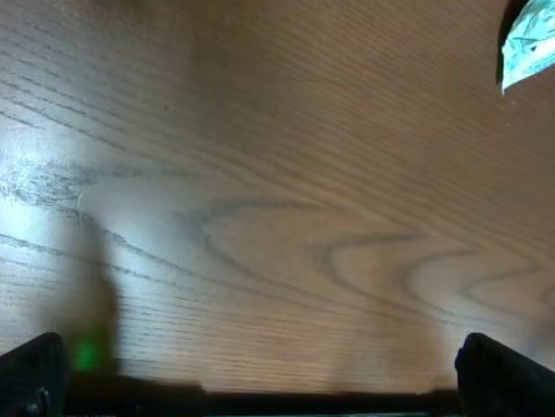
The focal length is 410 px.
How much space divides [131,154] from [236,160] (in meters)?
0.07

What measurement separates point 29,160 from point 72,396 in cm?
19.7

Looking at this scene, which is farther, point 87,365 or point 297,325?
point 297,325

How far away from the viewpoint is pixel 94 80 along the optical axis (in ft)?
0.70

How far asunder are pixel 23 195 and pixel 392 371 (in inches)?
16.03

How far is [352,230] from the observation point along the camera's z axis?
335 mm

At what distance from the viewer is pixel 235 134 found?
0.848 feet

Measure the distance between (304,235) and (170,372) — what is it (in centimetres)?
16.2

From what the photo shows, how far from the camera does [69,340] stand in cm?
28.3

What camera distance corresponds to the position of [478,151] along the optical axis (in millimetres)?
348

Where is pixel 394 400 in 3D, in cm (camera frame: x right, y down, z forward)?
(14.0, 23.1, 48.9)

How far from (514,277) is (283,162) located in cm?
33.3

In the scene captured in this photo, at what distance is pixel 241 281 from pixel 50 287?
135 mm

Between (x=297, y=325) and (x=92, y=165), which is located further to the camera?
(x=297, y=325)

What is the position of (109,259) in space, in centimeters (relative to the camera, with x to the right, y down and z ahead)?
(-11.3, 3.4, 26.5)

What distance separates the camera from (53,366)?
8.9cm

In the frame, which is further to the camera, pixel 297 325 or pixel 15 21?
pixel 297 325

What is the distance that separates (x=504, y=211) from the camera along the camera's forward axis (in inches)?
15.70

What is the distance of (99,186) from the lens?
0.24m

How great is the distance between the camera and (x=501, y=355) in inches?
3.18

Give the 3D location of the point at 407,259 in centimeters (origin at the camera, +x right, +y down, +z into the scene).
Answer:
(11.8, 4.7, 37.7)

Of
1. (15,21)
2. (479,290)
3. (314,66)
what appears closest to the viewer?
(15,21)

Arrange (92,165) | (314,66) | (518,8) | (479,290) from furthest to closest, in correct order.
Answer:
(479,290), (518,8), (314,66), (92,165)
